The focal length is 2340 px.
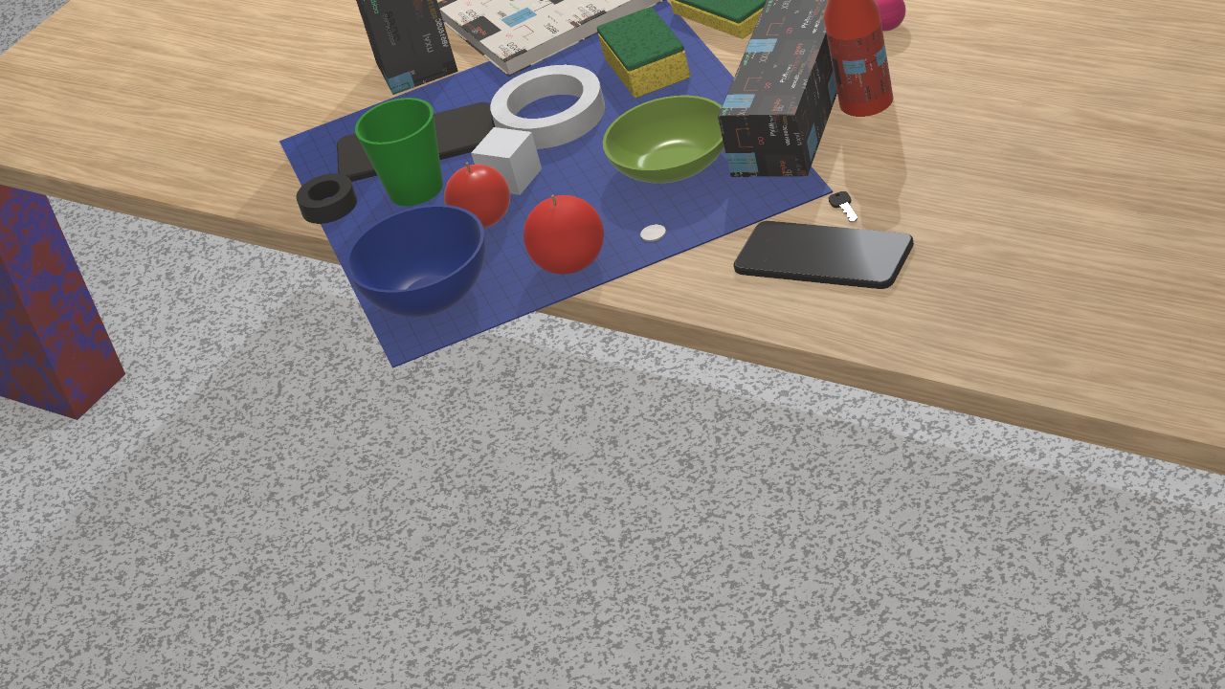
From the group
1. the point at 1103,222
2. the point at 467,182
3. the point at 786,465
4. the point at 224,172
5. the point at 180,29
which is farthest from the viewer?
the point at 786,465

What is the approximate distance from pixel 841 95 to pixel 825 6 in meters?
0.094

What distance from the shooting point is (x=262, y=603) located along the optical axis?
3042 millimetres

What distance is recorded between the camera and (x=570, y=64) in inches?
92.01

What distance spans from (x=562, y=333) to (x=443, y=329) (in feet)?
4.322

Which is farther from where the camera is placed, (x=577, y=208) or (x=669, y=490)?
(x=669, y=490)

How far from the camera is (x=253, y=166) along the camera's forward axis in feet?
7.603

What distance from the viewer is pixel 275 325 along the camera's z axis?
351.8 centimetres

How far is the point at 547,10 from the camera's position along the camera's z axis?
94.26 inches

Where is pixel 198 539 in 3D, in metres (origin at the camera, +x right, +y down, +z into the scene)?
(-0.562, 0.264, 3.170)

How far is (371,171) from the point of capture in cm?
224.9

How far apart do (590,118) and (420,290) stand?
321mm

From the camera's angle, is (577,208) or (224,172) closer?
(577,208)

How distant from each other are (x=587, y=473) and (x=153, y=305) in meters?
0.888

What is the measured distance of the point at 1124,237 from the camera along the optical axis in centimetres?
193.9

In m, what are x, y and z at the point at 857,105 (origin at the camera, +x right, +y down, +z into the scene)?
(0.226, -0.220, 2.152)

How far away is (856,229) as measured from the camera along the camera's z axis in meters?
2.013

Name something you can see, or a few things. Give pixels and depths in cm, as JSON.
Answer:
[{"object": "bowl", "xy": [665, 139], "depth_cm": 218.7}, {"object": "key", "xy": [843, 203], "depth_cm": 205.5}]
